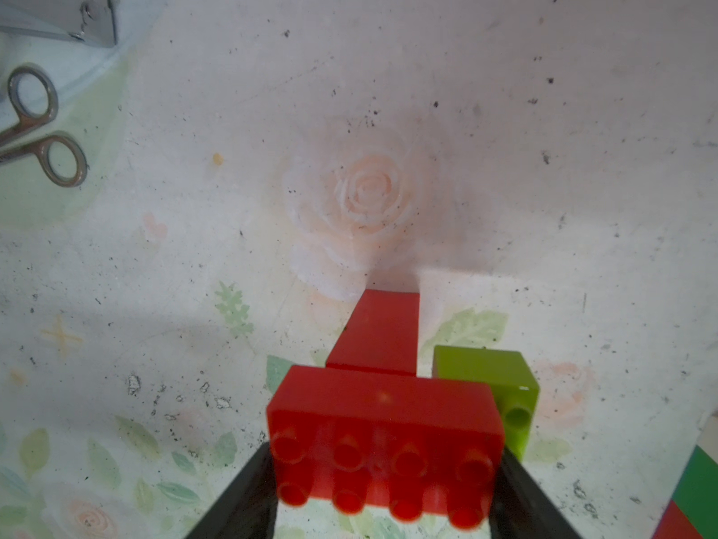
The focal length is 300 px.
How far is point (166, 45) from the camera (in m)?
0.157
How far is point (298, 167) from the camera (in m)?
0.164
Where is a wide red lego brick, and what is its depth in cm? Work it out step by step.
Location: (395, 442)
Opposite edges: (270, 436), (500, 458)
Size in pixels = √((500 - 270)² + (458 - 436)²) = 231 px
True size ≈ 6.1 cm
Distance = focal length · true size / size in pixels = 300 · 6.1 / 231 = 7.9 cm
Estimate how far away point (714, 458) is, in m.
0.163
